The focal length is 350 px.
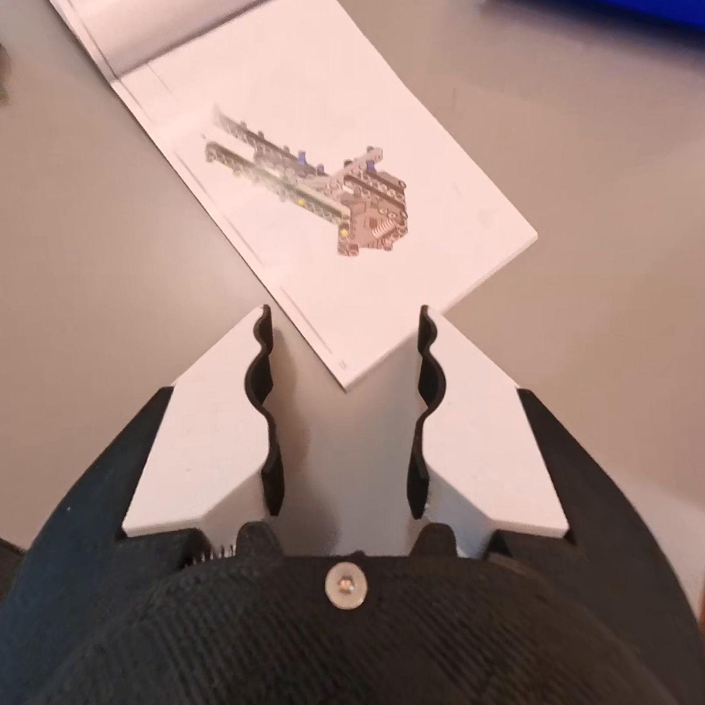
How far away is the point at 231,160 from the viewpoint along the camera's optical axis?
0.569ft

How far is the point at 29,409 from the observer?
0.151m

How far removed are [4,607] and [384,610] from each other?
2.12 inches

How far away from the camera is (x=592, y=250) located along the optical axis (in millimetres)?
184

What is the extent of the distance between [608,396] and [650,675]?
153 millimetres

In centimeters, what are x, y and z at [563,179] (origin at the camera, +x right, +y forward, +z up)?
(11.3, 18.9, 9.4)

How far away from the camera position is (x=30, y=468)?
148mm

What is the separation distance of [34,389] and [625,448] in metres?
0.268

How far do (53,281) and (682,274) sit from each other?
12.26 inches

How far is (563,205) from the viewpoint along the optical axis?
187 mm

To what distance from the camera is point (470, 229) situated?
0.180 meters

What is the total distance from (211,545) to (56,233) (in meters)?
0.176

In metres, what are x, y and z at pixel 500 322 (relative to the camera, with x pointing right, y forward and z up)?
(0.072, 0.174, 0.016)

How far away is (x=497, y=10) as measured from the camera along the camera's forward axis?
202mm

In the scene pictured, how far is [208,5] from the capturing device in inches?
6.78

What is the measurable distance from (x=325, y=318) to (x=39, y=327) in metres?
0.129

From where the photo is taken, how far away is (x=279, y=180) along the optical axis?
6.87 inches

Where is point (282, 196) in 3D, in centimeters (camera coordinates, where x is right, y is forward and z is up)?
(-3.5, 17.3, 8.0)
